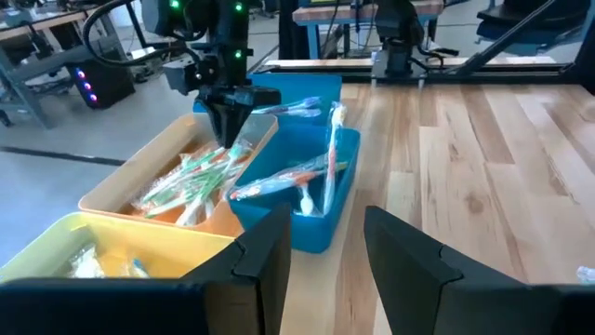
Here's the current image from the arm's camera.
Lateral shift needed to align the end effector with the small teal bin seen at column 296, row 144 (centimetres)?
1.7 cm to the left
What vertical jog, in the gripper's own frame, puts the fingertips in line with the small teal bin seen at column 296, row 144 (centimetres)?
7.0 cm down
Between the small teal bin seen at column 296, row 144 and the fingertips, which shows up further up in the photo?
The small teal bin seen at column 296, row 144
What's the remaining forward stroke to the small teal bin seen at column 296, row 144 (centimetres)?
Approx. 36.7 cm
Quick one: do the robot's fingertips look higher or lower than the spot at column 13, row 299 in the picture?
Higher
